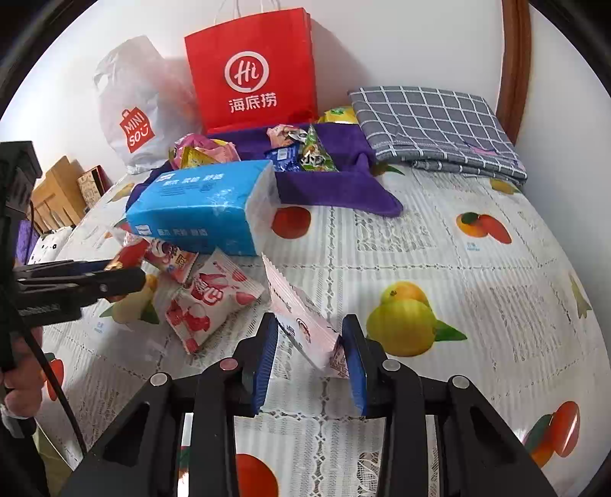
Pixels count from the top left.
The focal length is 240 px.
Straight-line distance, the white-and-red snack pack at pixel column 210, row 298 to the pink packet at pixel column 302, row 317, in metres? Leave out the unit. 0.09
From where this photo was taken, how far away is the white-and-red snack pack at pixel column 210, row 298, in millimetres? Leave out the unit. 159
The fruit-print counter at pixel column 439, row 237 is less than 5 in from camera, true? no
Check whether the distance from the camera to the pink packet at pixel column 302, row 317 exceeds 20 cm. no
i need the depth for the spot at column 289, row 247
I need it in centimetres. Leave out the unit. 22
